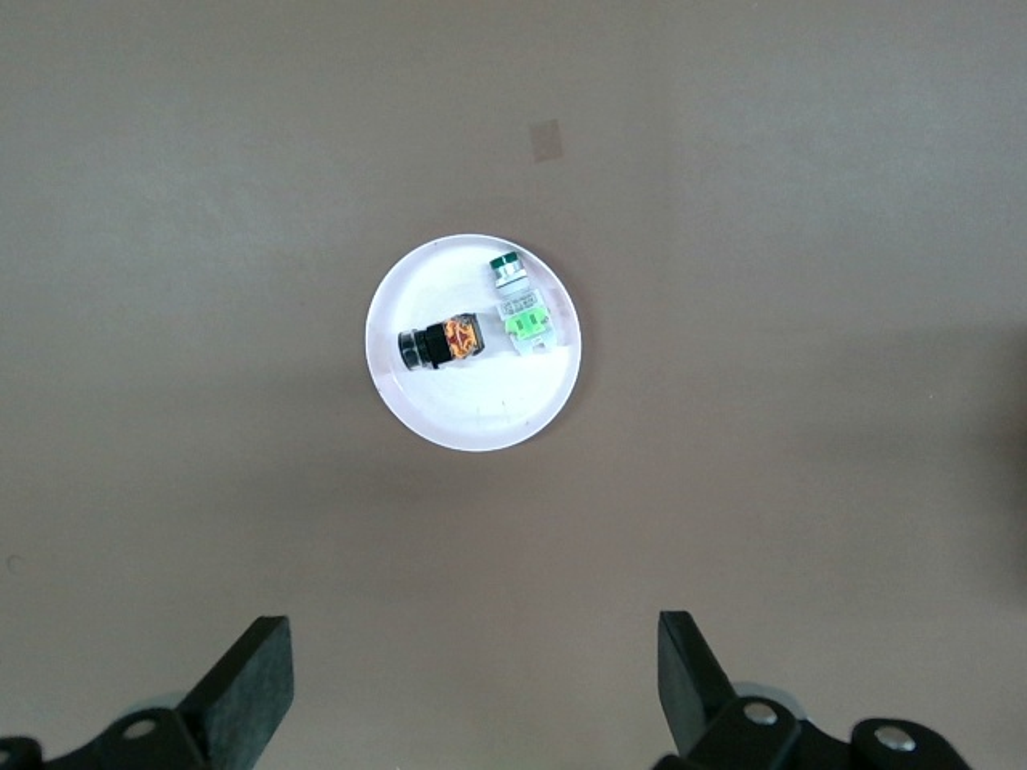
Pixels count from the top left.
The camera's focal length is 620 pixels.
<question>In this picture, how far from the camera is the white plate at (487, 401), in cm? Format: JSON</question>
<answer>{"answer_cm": 54.8}</answer>
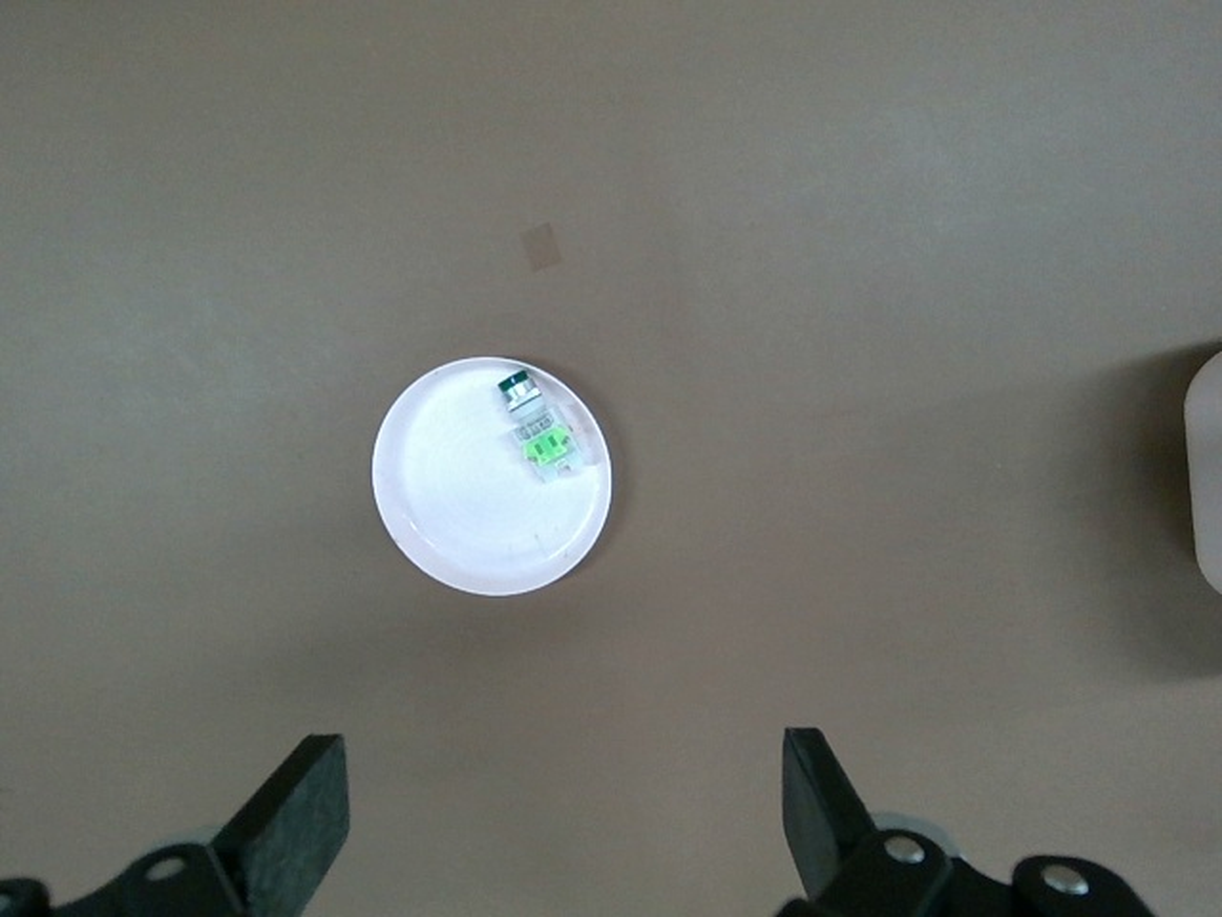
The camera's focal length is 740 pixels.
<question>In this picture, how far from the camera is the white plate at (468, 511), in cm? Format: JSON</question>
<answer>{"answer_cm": 58.2}</answer>
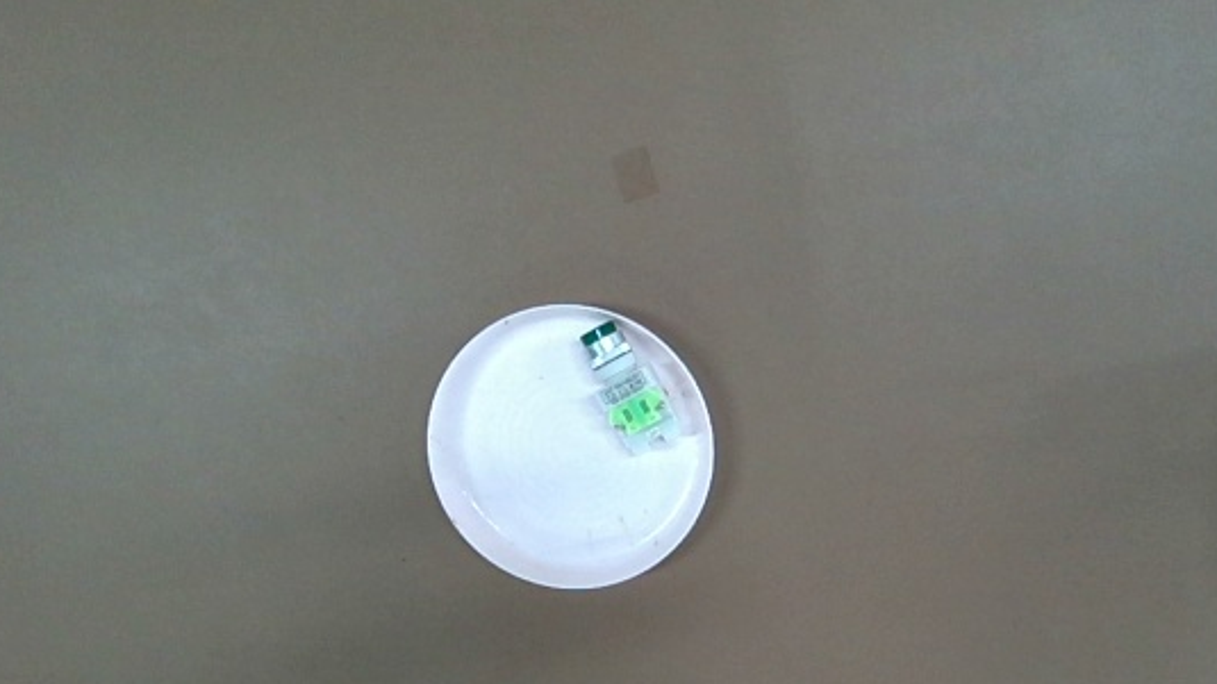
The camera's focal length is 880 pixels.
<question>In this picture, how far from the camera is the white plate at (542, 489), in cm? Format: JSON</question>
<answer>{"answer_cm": 58.1}</answer>
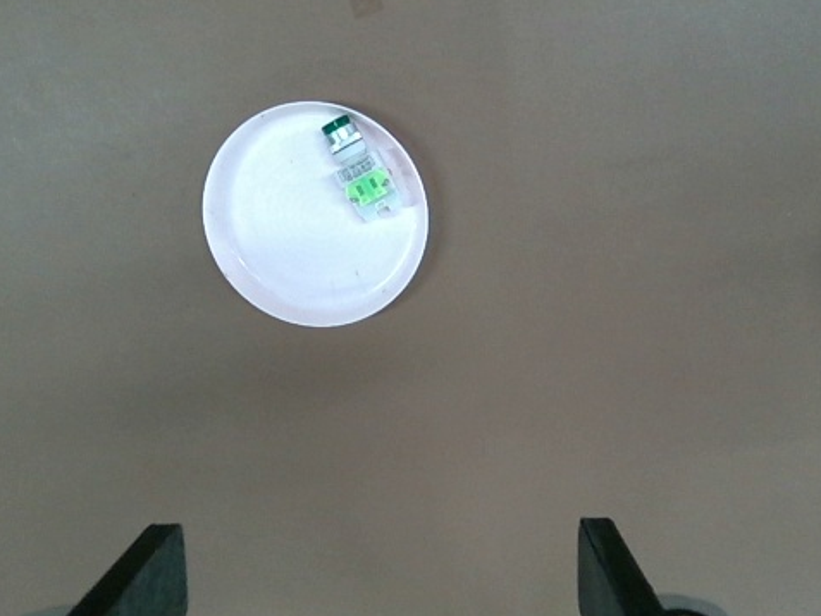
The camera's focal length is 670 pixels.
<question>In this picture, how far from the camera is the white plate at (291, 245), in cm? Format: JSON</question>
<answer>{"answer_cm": 56.1}</answer>
